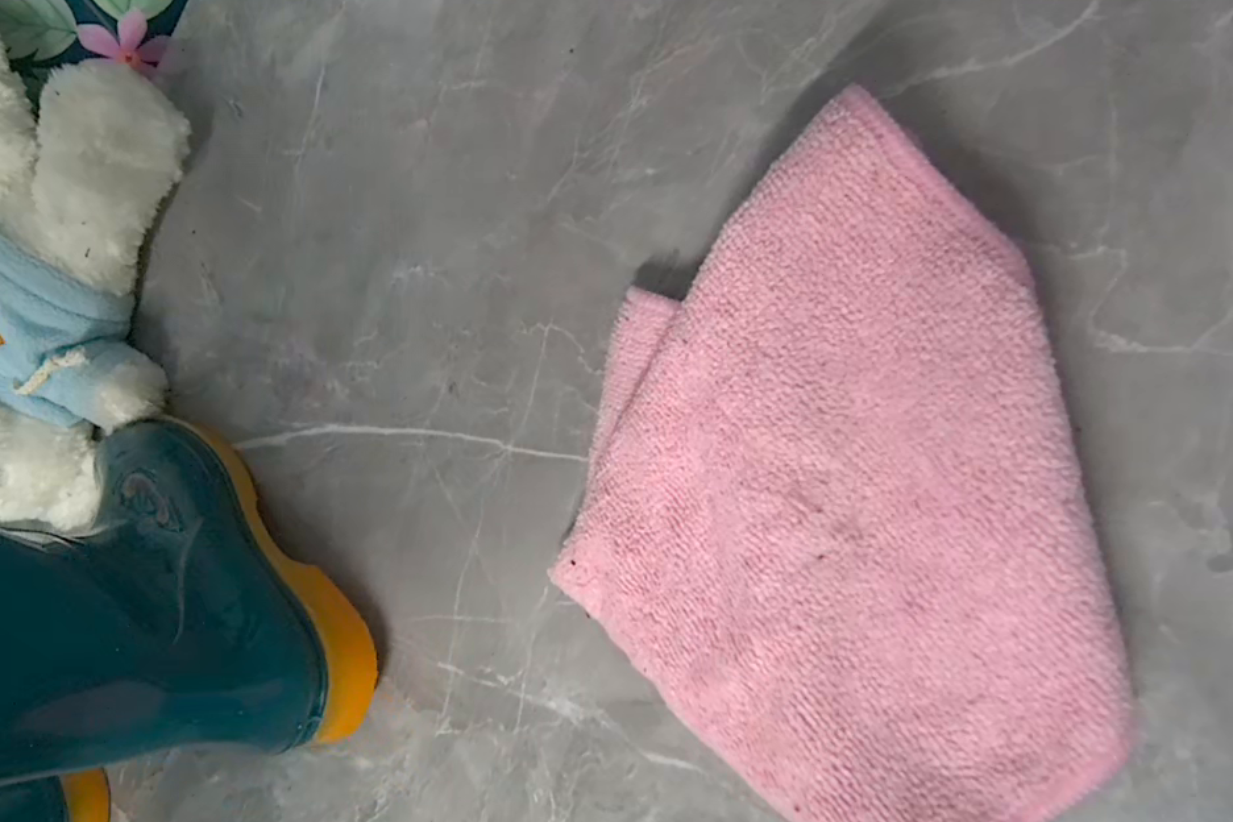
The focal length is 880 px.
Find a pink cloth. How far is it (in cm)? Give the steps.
Position in the image: (830, 556)
Edges: (678, 715), (1051, 362)
Apparent size = √((1051 − 678)² + (715 − 362)²) = 514 px
Real size ≈ 14.2 cm
Depth = focal length × real size / apparent size = 880 × 14.2 / 514 = 24.3 cm
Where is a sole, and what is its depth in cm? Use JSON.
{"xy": [337, 622], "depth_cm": 39.6}
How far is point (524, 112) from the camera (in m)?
0.34
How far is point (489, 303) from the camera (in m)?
0.36
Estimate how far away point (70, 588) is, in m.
0.32
